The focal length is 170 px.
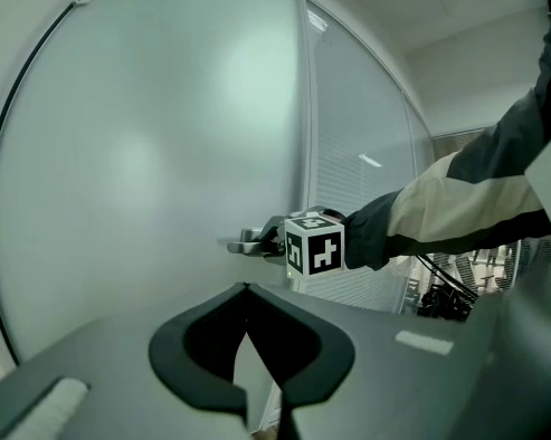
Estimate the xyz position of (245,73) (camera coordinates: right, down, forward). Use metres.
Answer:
(-0.068, -0.403, 0.361)

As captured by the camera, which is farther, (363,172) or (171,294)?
(363,172)

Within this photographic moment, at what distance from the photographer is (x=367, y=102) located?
674 millimetres

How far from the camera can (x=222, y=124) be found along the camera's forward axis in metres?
0.346

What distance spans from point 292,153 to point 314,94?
0.773 ft

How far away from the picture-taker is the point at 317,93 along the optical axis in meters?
0.482

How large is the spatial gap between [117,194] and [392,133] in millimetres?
1261

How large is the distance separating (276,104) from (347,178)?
34.4 cm

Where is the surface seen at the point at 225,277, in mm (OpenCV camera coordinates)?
(-117, 140, 382)

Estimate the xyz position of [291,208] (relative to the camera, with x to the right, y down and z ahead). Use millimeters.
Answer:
(43, -32, 465)

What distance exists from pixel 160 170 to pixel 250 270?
1.046ft

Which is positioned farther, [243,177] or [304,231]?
[243,177]

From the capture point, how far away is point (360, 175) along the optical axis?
24.87 inches

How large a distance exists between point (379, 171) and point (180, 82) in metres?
0.838

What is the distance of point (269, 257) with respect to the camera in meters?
0.353

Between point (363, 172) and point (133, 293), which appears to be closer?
point (133, 293)

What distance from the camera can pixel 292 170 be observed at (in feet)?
1.503

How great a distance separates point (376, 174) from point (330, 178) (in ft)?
1.113

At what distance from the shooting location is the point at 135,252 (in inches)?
10.66

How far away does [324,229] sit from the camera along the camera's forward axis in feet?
0.737

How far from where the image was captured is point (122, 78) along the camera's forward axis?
0.671 ft
